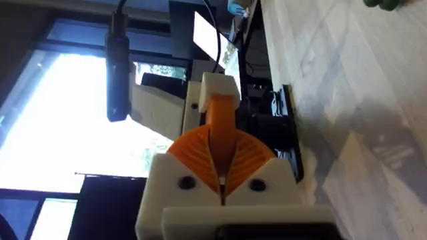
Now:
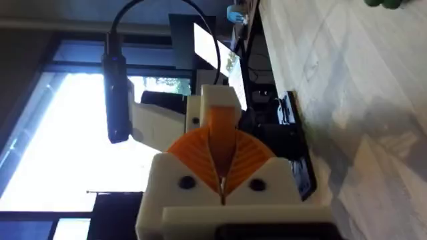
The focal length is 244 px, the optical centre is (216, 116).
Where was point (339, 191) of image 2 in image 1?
[324, 180]
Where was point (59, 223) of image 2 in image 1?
[44, 202]
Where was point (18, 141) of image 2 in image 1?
[5, 118]
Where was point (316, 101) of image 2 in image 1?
[310, 95]
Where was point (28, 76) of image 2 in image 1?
[19, 52]
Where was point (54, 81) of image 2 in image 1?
[45, 59]
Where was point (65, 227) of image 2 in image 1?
[50, 207]
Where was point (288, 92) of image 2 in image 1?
[283, 85]
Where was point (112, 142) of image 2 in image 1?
[110, 120]
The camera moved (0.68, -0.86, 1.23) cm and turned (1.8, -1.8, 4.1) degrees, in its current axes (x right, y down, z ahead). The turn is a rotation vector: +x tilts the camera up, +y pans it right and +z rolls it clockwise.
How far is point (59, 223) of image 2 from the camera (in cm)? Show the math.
In image 1: (44, 202)
Lens distortion: small
Without the rotation = (44, 202) rotated by (-1.8, 1.8, -4.1) degrees = (60, 221)
Disparity in y = 221 − 223 = -2 px, too small to triangulate
Depth ≈ 213.7 cm
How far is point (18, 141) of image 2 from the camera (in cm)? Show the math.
In image 1: (5, 118)
Lens distortion: small
Without the rotation = (5, 118) rotated by (-1.8, 1.8, -4.1) degrees = (19, 140)
Disparity in x = 19 − 18 = 1 px, too small to triangulate
Depth ≈ 254.2 cm
